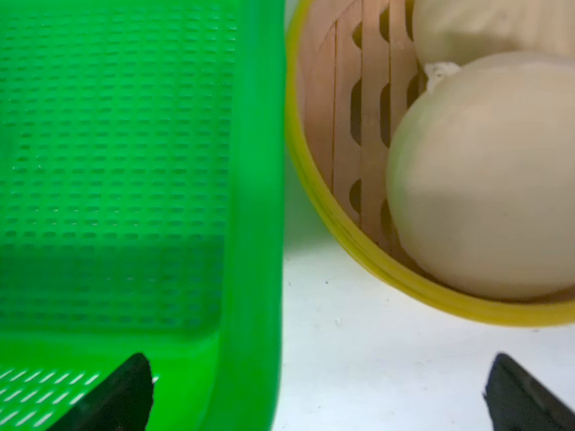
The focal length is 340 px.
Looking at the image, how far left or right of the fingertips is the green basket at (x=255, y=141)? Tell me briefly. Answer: 0.7 in to the left, approximately.
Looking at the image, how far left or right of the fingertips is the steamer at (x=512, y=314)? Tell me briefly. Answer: 2.4 in to the right, approximately.
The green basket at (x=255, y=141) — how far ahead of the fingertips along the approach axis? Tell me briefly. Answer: Close to 0.8 in.
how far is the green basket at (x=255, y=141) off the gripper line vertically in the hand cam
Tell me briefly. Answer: Nudge it 2.2 in up.
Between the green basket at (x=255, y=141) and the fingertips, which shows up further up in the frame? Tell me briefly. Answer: In the frame, the green basket at (x=255, y=141) appears further up.
